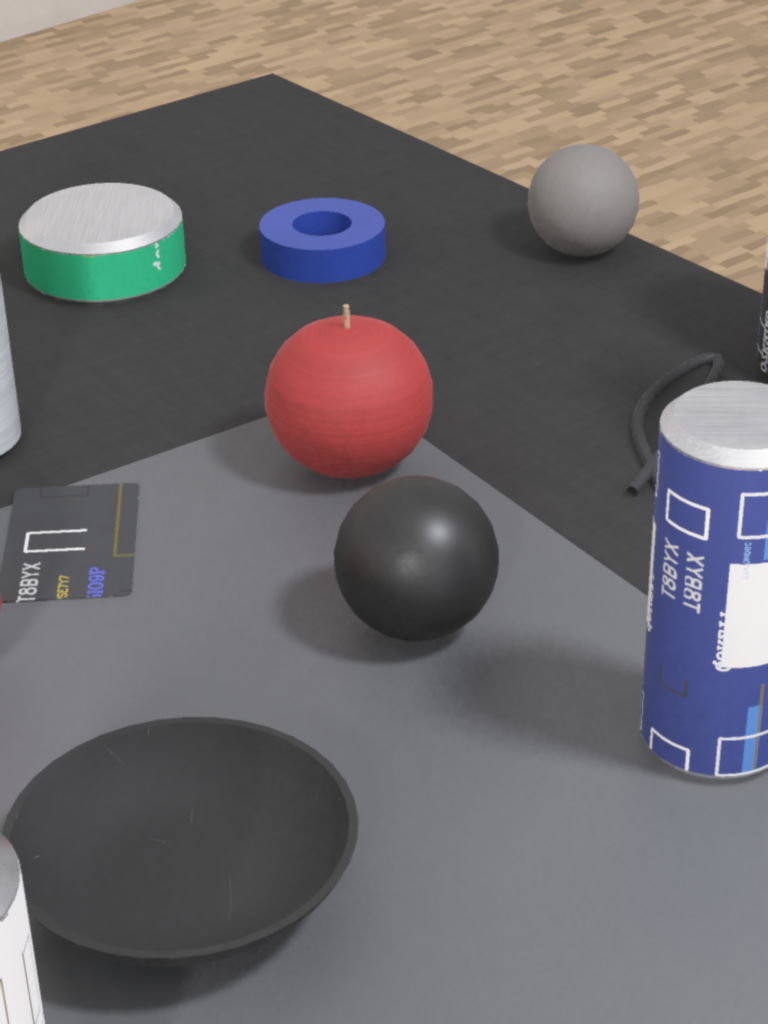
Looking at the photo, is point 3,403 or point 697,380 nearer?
point 3,403

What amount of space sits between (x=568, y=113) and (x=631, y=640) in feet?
7.53

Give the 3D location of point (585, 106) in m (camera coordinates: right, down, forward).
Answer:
(0.304, -0.612, 2.978)

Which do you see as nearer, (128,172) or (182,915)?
(182,915)

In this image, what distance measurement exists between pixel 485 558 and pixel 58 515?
0.21 m

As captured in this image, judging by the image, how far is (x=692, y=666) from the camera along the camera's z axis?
2.177ft

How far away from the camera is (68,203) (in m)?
1.04

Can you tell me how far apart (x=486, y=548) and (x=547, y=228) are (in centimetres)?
34.1

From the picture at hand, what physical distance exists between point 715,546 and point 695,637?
0.04m

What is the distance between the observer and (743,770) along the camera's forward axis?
68.4 centimetres

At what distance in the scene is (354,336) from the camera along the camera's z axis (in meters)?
0.83

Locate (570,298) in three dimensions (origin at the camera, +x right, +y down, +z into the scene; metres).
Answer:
(0.096, -0.110, 1.015)

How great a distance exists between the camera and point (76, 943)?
59.4cm

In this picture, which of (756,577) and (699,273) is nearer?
(756,577)

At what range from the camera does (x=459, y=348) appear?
97.1 cm

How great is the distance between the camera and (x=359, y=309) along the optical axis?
100.9 cm

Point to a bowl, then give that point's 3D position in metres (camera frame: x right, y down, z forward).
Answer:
[181, 840], at (-0.068, 0.110, 0.663)

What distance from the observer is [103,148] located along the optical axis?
1.20 meters
